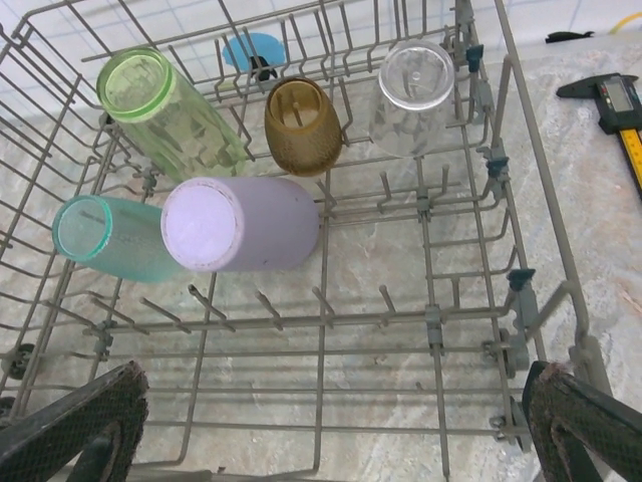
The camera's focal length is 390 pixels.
To crop the tall pale green cup at pixel <167, 104> out of the photo while keeping the teal cup at pixel <110, 240>, which edge should you trim from: top or bottom?
A. bottom B. top
-> B. top
Compared with the right side of the image, does the left side show less or more of the caliper?
A. less B. more
-> A. less
For the caliper and the lilac cup at pixel <242, 222> to be equally far from the camera by moving only the caliper, should the caliper go toward the camera or away from the camera?
A. away from the camera B. toward the camera
-> B. toward the camera
If you set aside whichever of the lilac cup at pixel <242, 222> and the caliper is farther from the camera, is the caliper what remains?
A. no B. yes
-> A. no
Looking from the camera, should the label 'the tall pale green cup at pixel <167, 104> is on the left of the caliper' be rejected?
A. no B. yes
-> A. no
Slicing the image top to bottom at a point between the lilac cup at pixel <242, 222> and the teal cup at pixel <110, 240>, would the lilac cup at pixel <242, 222> be in the left or right half?
A. left B. right
-> B. right
